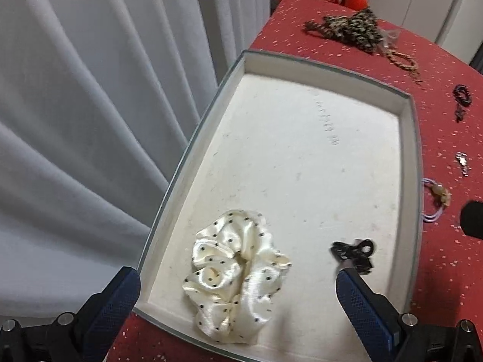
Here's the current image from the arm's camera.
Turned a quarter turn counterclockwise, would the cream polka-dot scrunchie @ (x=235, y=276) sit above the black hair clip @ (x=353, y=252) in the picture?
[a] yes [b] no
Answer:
b
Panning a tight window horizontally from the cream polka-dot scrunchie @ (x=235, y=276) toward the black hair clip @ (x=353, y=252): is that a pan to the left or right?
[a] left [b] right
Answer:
b
